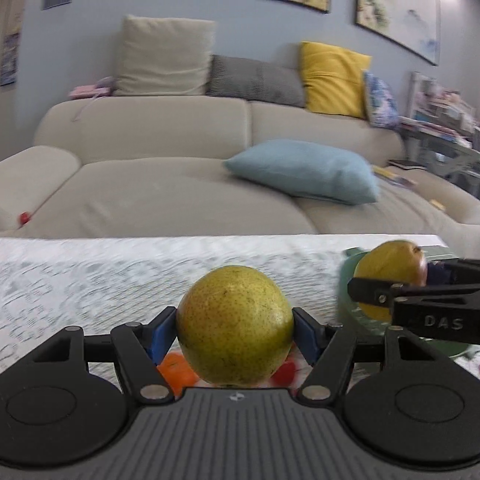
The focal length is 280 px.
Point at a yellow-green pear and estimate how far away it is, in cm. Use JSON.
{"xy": [234, 325], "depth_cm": 11.7}
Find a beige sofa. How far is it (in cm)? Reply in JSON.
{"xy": [161, 184], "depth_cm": 70.9}
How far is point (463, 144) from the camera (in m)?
0.989
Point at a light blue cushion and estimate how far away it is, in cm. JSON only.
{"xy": [305, 171], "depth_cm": 72.2}
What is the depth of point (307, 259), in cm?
47.8
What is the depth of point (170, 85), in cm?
105.5
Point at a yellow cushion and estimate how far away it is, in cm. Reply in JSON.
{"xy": [332, 83], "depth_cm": 116.9}
